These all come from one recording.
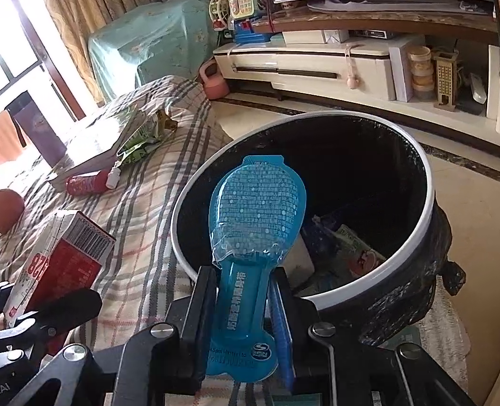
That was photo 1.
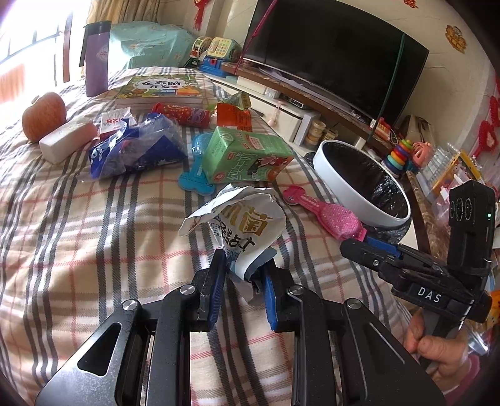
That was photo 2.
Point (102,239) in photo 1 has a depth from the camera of 15.9 centimeters.
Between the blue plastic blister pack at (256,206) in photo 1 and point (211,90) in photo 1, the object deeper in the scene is point (211,90) in photo 1.
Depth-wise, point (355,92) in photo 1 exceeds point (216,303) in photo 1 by 95.3 centimeters.
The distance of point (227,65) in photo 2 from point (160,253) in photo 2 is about 140.7 centimeters.
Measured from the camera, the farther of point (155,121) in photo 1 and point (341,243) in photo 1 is point (155,121) in photo 1.
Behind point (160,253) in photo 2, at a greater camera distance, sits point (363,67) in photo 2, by 63.0 centimeters.
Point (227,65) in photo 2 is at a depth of 110.2 centimeters.
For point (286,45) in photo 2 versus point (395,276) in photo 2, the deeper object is point (286,45) in photo 2.
